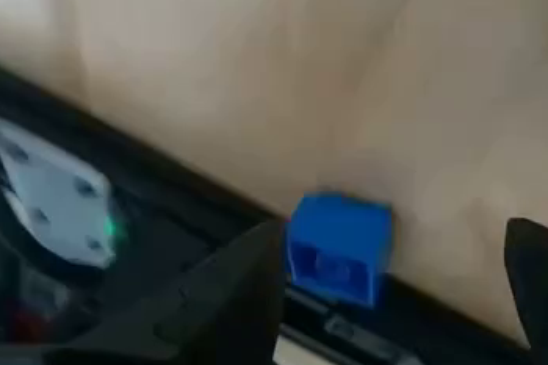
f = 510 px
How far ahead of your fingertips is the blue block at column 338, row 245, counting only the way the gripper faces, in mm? about 52 millimetres
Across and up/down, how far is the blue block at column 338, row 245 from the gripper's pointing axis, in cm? left by 1.2 centimetres and down by 2.9 centimetres
